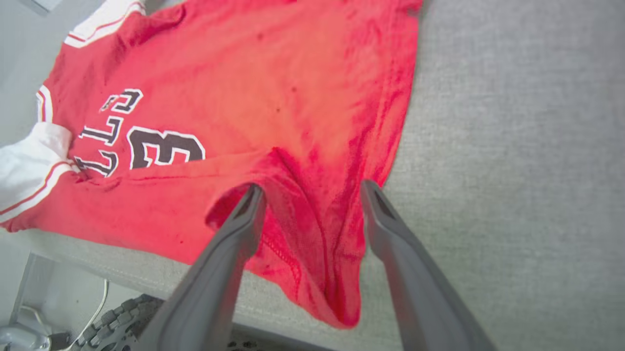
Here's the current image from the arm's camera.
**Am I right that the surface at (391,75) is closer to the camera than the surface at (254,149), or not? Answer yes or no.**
Yes.

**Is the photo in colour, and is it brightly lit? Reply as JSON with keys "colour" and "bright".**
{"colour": true, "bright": true}

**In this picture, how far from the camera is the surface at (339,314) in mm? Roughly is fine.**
132 millimeters.

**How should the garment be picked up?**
Pinch a raised fold of the fabric gently and lift it slowly so it doesn't snag.

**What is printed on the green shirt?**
The shirt is red, with lettering on it.

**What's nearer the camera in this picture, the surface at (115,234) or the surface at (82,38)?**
The surface at (115,234).

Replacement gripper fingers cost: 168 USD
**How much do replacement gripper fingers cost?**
168 USD

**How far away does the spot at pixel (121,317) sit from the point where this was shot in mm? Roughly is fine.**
415 millimeters.

